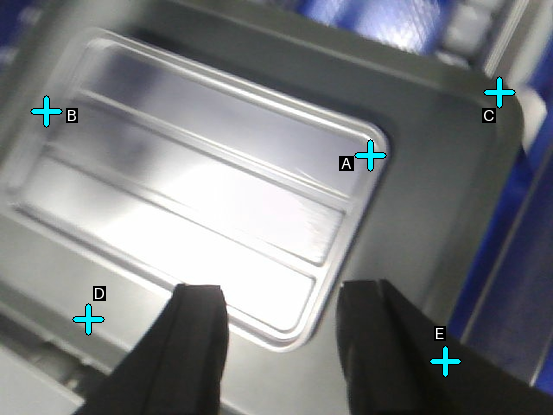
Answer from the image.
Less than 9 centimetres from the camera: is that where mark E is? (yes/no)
yes

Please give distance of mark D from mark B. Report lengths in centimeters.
16 centimetres

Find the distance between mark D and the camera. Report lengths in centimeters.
29 centimetres

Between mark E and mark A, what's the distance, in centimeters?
19 centimetres

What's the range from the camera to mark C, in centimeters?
26 centimetres

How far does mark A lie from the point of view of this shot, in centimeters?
26 centimetres

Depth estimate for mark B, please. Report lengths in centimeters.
32 centimetres

